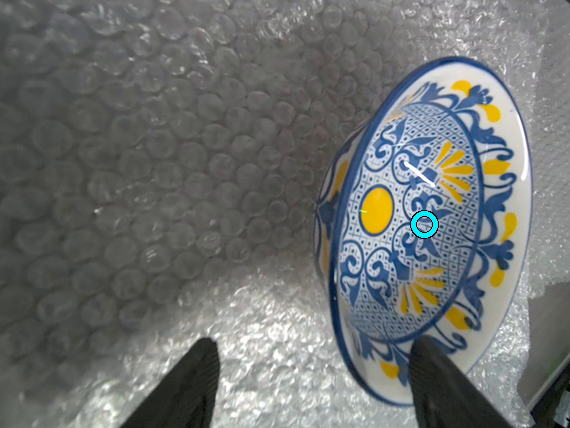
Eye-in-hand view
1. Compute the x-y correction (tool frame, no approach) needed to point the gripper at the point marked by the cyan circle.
Right by 6.2 cm and up by 0.1 cm
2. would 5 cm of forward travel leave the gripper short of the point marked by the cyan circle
Yes
